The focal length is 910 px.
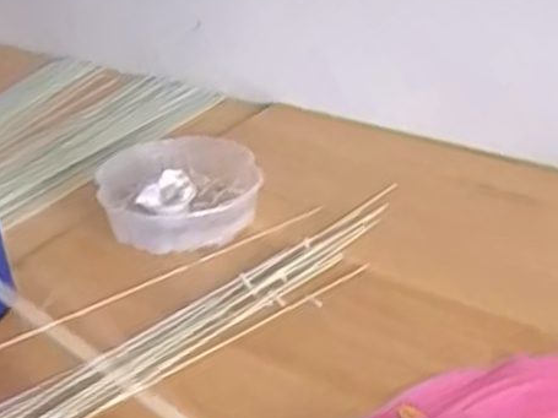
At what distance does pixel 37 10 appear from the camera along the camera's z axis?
1189mm

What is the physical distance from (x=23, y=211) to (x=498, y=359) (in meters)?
0.480

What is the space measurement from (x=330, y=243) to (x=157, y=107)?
39.5 cm

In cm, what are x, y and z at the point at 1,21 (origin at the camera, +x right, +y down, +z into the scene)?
(-37.1, -25.2, 118.9)

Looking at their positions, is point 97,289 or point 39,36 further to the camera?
point 39,36

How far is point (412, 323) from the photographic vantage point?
2.389ft

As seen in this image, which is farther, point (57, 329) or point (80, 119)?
point (80, 119)

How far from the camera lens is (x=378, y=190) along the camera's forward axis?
0.905m

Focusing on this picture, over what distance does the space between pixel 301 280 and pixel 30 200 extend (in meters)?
0.322

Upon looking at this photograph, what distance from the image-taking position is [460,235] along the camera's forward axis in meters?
0.825

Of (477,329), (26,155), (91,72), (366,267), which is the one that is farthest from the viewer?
(91,72)

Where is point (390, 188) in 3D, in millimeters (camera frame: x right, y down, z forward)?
(107, -20, 905)

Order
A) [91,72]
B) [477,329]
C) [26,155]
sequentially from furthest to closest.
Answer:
1. [91,72]
2. [26,155]
3. [477,329]

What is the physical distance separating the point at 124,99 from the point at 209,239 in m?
0.391

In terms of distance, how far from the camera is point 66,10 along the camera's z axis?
1206 millimetres

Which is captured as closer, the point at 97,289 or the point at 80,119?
the point at 97,289

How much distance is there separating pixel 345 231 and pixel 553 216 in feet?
0.600

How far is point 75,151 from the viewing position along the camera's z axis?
103.8 centimetres

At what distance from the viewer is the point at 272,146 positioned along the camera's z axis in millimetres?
1008

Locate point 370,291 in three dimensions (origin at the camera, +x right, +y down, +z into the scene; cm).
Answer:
(7.5, 6.8, 76.8)

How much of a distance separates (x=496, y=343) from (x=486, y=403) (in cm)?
7.4

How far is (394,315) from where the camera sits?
0.737 metres

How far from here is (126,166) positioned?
900 millimetres
